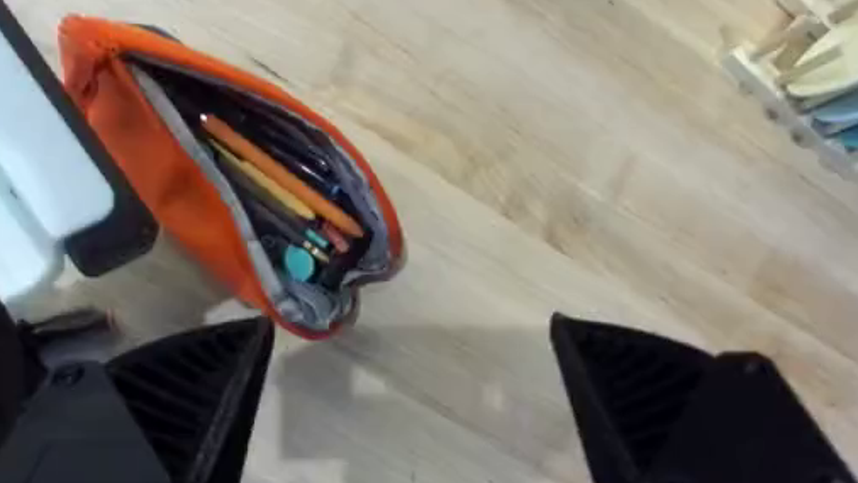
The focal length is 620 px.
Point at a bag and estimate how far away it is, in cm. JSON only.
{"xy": [251, 178], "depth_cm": 37.7}
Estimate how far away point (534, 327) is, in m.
0.42
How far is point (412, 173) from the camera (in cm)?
42.1
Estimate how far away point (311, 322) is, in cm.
33.5
